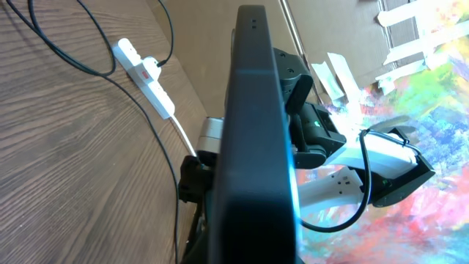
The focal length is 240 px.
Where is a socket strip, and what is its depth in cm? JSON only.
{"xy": [146, 70], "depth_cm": 52.3}
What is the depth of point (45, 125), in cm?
30.2
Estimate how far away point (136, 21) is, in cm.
69.1
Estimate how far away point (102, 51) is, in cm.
47.7
